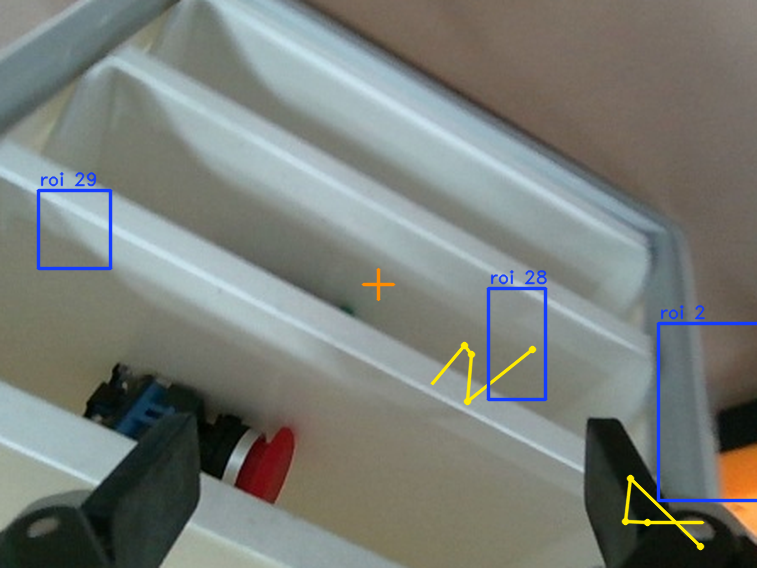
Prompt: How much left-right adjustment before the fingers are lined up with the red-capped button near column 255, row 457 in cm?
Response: left by 5.8

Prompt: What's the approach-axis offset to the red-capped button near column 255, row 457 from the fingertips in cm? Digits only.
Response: 8.2

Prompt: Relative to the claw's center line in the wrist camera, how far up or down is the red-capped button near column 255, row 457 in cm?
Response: down by 4.1

